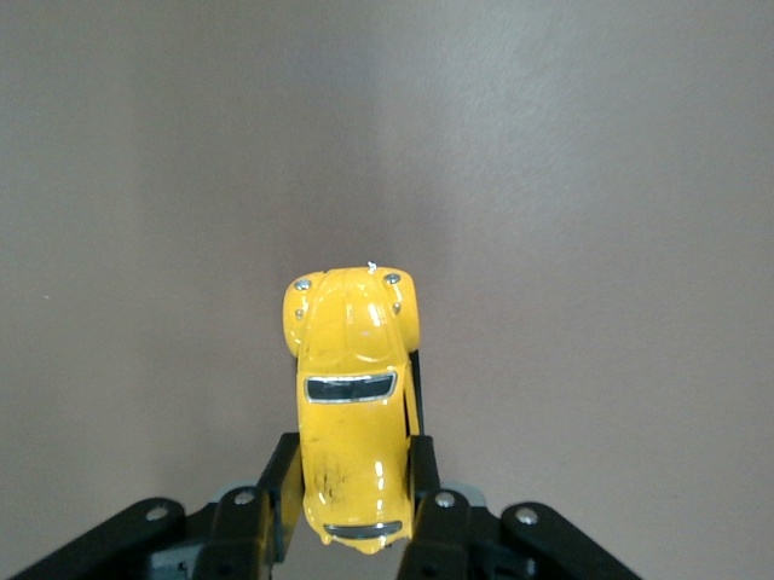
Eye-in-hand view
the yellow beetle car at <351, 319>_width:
0.040 meters
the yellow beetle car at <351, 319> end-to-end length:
0.092 meters
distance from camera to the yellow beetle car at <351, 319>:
0.148 meters
